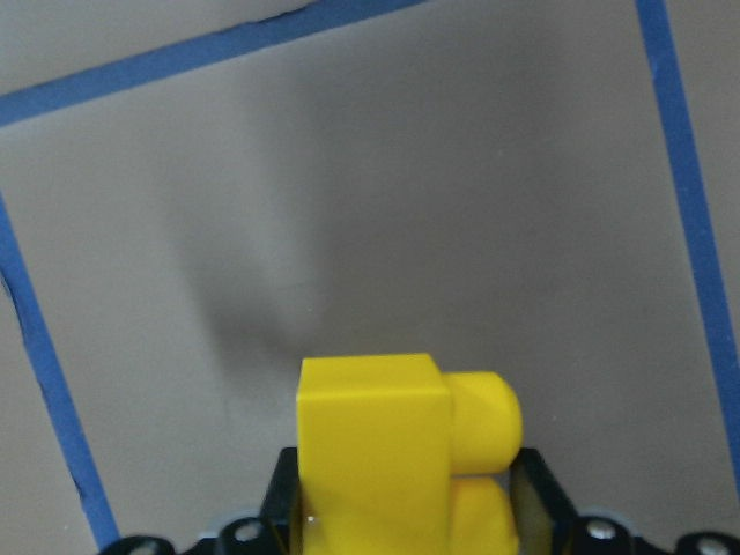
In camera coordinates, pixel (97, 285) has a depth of 7.3 inches.
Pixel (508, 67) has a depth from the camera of 7.1 inches.
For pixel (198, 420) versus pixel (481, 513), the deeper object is pixel (198, 420).
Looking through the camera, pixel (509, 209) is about 7.3 inches away.
